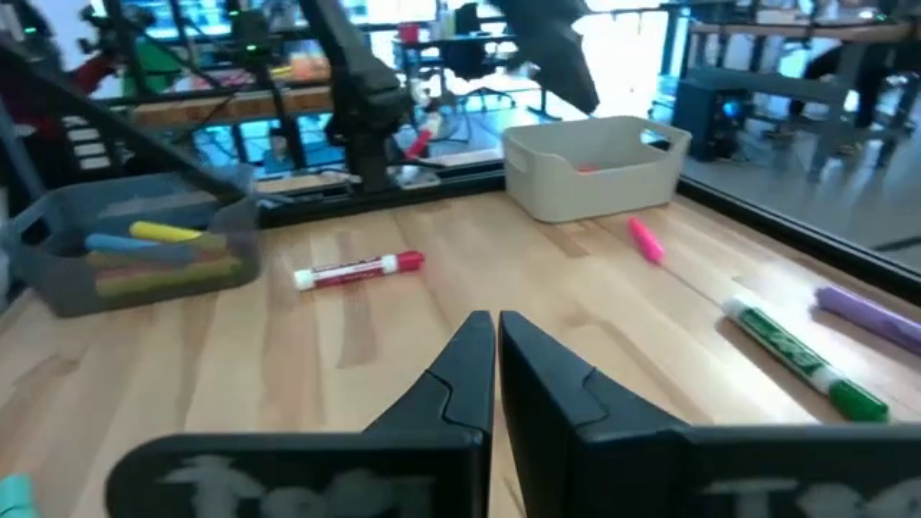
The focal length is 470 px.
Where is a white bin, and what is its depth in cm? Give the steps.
Location: (631, 180)
Endpoints: (507, 178), (682, 158)
Apparent size = √((682 - 507)² + (178 - 158)²) = 176 px
Real size ≈ 20.1 cm
Depth = focal length · real size / apparent size = 470 · 20.1 / 176 = 53.7 cm
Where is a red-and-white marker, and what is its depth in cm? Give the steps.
Location: (337, 274)
Endpoints: (296, 281), (423, 259)
Apparent size = √((423 - 296)² + (281 - 259)²) = 129 px
Real size ≈ 11.8 cm
Depth = focal length · real size / apparent size = 470 · 11.8 / 129 = 43.0 cm
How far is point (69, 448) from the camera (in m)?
0.283
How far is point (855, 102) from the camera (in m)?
2.898
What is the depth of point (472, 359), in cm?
7.9
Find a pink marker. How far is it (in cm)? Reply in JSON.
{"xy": [651, 249], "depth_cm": 45.0}
